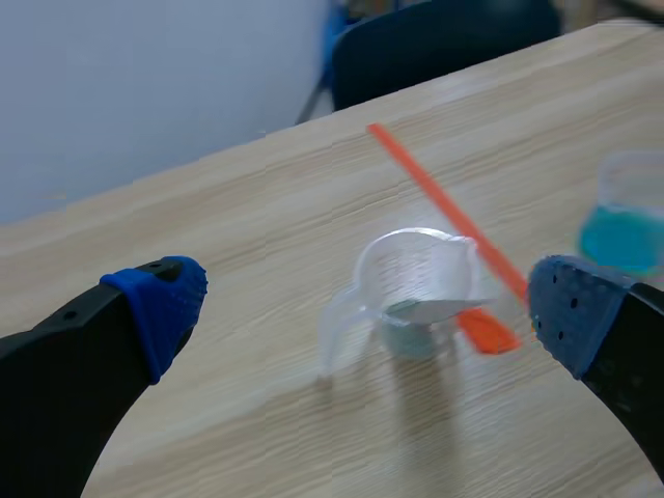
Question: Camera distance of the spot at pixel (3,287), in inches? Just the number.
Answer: 19.0

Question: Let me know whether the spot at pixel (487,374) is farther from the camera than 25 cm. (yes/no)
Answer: Yes.

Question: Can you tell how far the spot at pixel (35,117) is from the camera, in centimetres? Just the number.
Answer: 66.0

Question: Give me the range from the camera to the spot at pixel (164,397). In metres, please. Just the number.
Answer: 0.370

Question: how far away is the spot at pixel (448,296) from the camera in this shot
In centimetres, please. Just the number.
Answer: 37.3

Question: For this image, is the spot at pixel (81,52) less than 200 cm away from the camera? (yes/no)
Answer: Yes.

